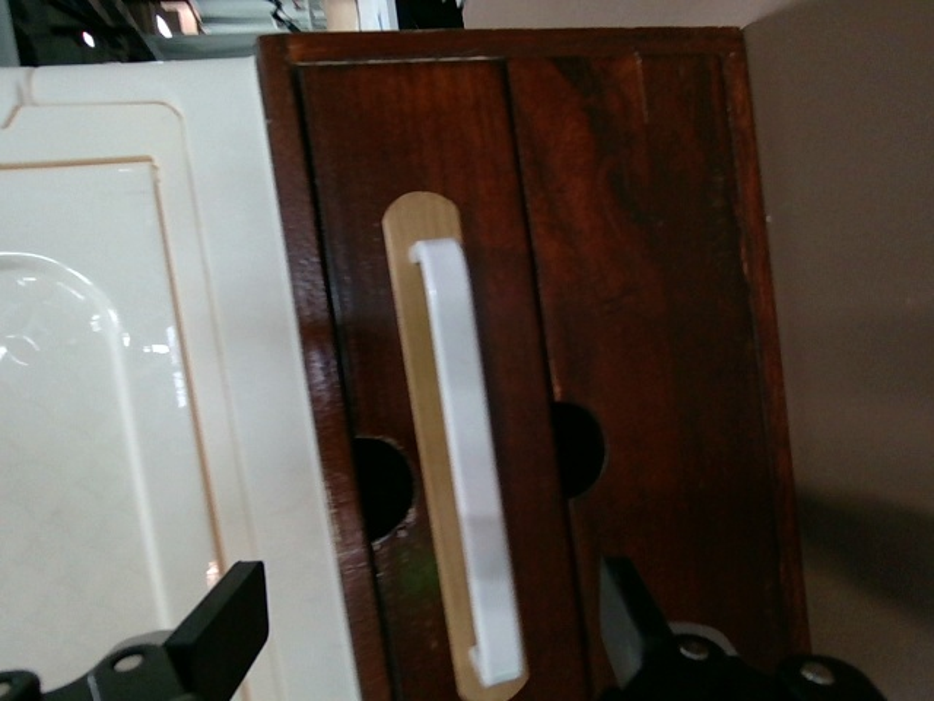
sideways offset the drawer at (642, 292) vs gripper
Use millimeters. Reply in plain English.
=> Laterally, the drawer at (642, 292) lies away from the gripper tips by 84mm to the right.
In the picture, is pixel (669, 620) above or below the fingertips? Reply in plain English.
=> In the picture, pixel (669, 620) is below the fingertips.
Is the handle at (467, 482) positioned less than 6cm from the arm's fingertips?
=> yes
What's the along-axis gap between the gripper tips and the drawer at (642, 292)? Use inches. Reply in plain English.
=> In the pointing direction, the distance still to close between the jaws and the drawer at (642, 292) is 3.3in.
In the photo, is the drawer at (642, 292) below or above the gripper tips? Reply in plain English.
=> In the photo, the drawer at (642, 292) is above the gripper tips.
